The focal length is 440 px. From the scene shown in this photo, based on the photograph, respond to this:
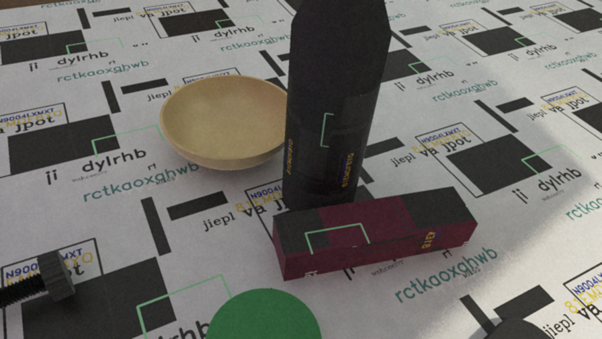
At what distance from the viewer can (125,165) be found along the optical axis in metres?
0.473

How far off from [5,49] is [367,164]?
526 millimetres

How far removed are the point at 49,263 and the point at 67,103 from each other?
267 mm

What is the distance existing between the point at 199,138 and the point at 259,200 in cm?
11.2

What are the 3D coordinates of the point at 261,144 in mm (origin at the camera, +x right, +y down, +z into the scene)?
(-45, -28, 505)

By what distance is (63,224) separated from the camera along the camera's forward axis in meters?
0.414

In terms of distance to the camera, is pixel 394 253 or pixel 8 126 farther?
pixel 8 126

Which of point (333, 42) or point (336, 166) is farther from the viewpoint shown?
point (336, 166)

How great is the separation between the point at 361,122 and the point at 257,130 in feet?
0.633

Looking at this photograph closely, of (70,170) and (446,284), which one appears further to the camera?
(70,170)

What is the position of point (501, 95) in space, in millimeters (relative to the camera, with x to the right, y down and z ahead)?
(280, -103, 618)

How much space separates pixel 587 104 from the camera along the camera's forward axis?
0.617 meters

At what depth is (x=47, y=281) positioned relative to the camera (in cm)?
33.7

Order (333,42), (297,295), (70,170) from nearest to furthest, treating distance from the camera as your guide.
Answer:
(333,42), (297,295), (70,170)

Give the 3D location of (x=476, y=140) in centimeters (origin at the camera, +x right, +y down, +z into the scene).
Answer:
(21.5, -3.5, 54.4)

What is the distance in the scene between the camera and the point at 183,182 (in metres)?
0.462

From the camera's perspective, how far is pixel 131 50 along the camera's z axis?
63.7 centimetres

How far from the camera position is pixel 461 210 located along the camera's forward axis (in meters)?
0.412

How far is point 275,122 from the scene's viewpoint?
1.704ft

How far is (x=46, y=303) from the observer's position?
1.175 feet

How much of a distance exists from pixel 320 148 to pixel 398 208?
0.326 ft

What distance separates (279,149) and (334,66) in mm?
156

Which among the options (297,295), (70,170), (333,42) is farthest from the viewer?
(70,170)
